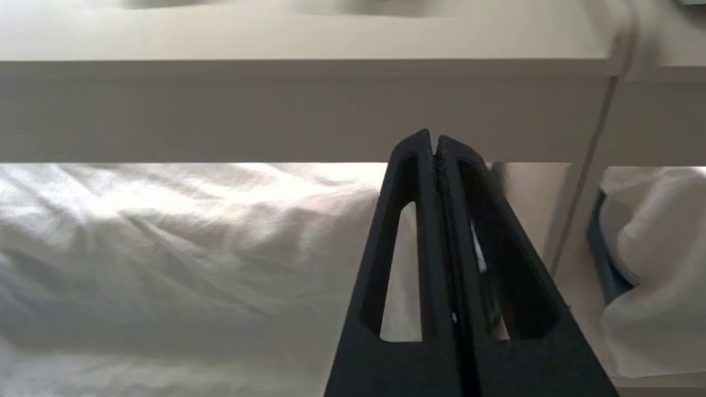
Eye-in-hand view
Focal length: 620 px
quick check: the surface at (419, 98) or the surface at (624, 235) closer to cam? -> The surface at (419, 98).
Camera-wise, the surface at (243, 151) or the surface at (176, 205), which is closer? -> The surface at (243, 151).
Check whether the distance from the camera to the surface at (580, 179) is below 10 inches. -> No.
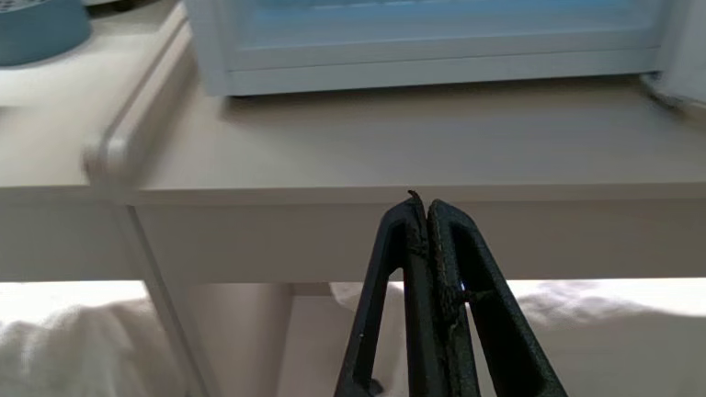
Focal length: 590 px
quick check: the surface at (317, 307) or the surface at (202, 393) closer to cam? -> The surface at (202, 393).
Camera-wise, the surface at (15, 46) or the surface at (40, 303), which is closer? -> The surface at (15, 46).
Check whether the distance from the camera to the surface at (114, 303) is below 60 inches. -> Yes.
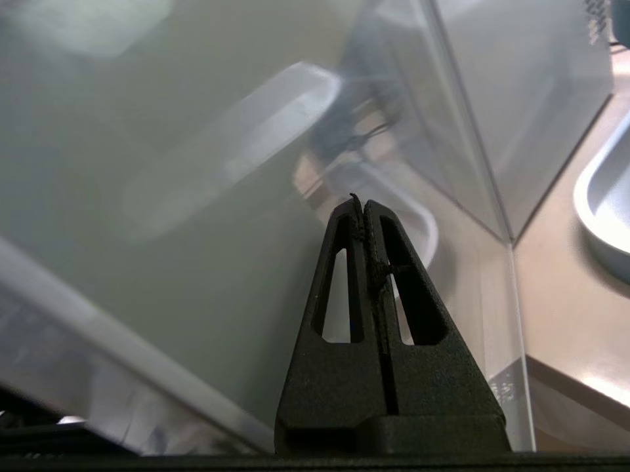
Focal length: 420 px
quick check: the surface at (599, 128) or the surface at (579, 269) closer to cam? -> The surface at (579, 269).
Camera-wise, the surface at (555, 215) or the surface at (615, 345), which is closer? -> The surface at (615, 345).
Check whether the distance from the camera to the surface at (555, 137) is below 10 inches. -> No.
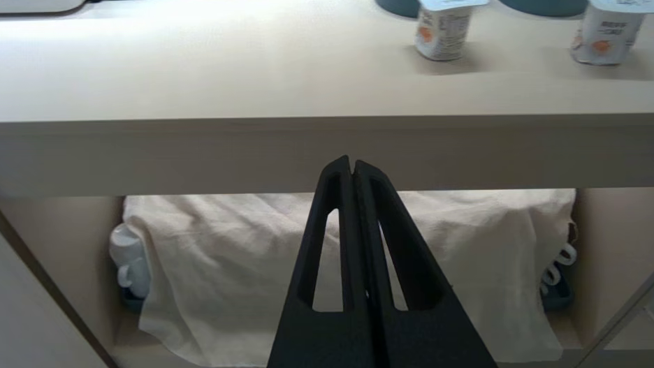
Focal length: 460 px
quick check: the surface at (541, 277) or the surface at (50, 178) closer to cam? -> The surface at (50, 178).
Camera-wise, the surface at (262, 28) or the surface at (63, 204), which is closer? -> The surface at (262, 28).
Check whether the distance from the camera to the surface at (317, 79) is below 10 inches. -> No.
